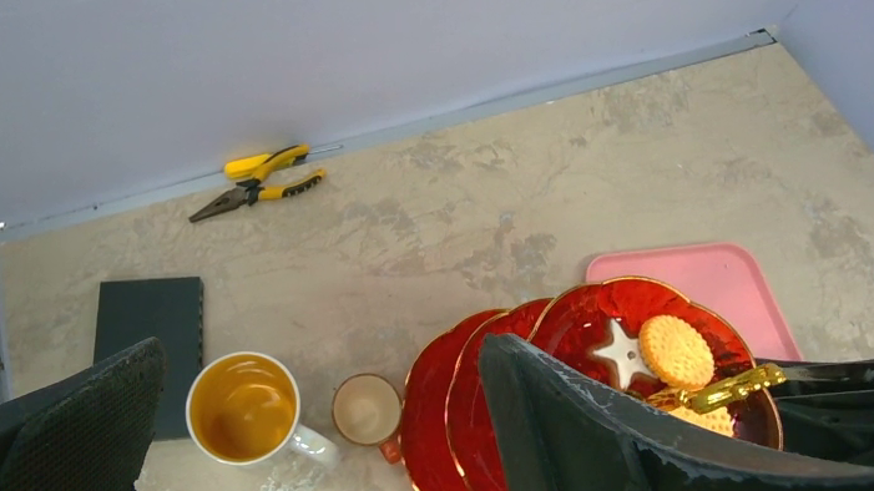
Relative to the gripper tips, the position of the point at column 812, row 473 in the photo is lower.
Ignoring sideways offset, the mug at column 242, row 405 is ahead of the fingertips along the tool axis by 148mm.
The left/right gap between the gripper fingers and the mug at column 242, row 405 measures 99mm to the left.
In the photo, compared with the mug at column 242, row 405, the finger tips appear higher.
